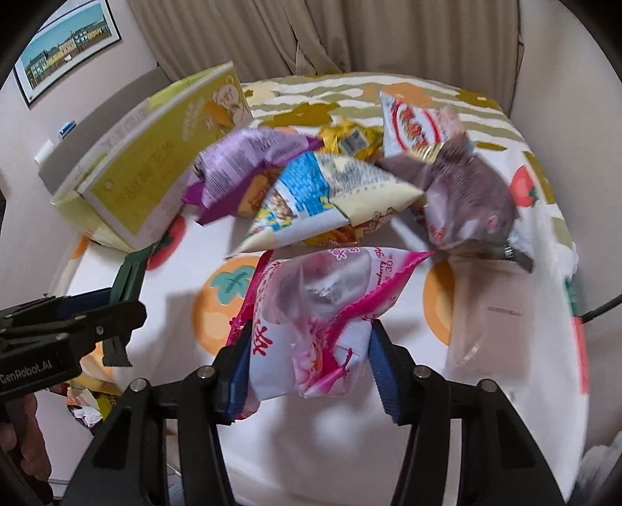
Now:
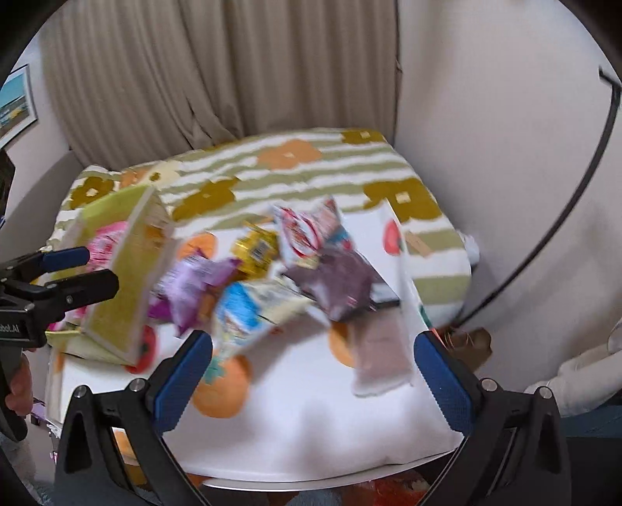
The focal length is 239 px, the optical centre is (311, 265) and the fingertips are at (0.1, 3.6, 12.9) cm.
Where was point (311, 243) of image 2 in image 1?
[428, 139]
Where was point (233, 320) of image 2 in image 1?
[281, 193]
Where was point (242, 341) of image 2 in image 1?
[284, 228]
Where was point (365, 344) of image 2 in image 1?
[479, 310]
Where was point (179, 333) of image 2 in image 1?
[203, 218]
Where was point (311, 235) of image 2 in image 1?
[430, 130]
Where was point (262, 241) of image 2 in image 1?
[358, 132]
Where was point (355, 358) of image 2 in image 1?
[457, 331]
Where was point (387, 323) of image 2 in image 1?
[515, 292]
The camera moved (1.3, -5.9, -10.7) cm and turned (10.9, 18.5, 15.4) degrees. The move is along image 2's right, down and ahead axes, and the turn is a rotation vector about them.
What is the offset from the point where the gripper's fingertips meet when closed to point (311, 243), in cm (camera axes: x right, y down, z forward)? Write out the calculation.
In image 1: (428, 139)
Lens distortion: too large to triangulate
Depth ≈ 31.8 cm
Right of the camera = (x - centre x) × depth / focal length = (311 - 311) × 31.8 / 239 = 0.0 cm
Down from the camera = (y - centre y) × depth / focal length = (243 - 265) × 31.8 / 239 = -2.9 cm
Offset = (right, down, depth) - fingertips = (0.0, -2.9, 31.8) - (0.1, 3.6, 12.9) = (-0.1, -6.5, 18.9) cm
Between the fingers? no
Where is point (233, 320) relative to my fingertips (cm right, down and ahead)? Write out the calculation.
In image 1: (281, 193)
Lens distortion: small
With the camera's turn undone = (281, 193) rotated by (-10.9, -18.5, -15.4) degrees = (186, 257)
Shift in y = 257 - 320 = -63 px
Pixels from centre = 257 - 265 = -8 px
Depth = (focal length × move down - pixels from centre × move ahead) / shift = (239 × (-5.9) - (-8) × (-10.7)) / (-63) = (-1410.1 - 85.6) / (-63) = -1495.7 / (-63) = 23.7 cm
Right of the camera ≈ -8.3 cm
Down from the camera ≈ 5.8 cm
Offset = (right, down, depth) - fingertips = (-8.3, 5.8, 23.7) - (0.1, 3.6, 12.9) = (-8.4, 2.2, 10.8) cm
Between the fingers? no
